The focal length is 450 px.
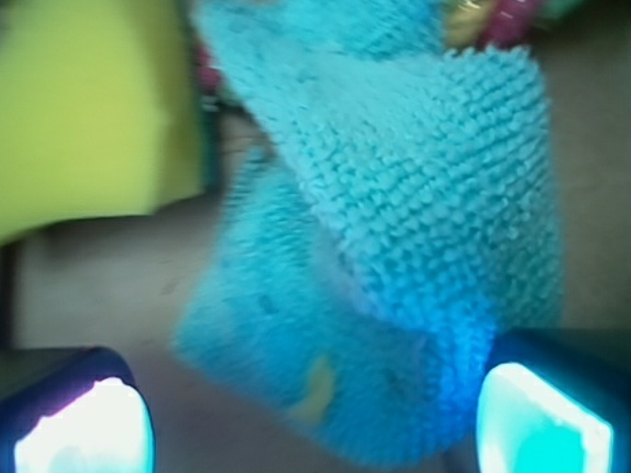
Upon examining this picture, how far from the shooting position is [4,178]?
0.071m

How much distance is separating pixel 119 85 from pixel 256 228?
0.123 ft

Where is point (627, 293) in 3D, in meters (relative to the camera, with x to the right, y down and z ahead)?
(0.071, 0.013, 0.102)

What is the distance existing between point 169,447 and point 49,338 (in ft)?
0.123

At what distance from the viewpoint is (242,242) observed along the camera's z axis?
3.65 inches

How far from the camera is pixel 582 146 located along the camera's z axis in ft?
0.336

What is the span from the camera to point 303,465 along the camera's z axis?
0.102m

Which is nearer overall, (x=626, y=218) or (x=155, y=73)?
(x=155, y=73)

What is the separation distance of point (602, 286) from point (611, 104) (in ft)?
0.137

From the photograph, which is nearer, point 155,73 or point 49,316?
point 155,73

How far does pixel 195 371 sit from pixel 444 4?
9.0 cm

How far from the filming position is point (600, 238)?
0.103 m

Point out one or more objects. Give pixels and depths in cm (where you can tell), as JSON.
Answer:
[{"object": "yellow sponge", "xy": [67, 114], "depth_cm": 6.8}, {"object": "blue cloth", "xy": [390, 226]}]

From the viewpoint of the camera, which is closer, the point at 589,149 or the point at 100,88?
the point at 100,88

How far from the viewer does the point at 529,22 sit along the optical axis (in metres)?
0.078

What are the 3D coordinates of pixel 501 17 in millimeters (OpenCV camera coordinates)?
(33, -38, 77)

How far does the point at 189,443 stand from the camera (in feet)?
0.333

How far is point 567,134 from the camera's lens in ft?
0.336
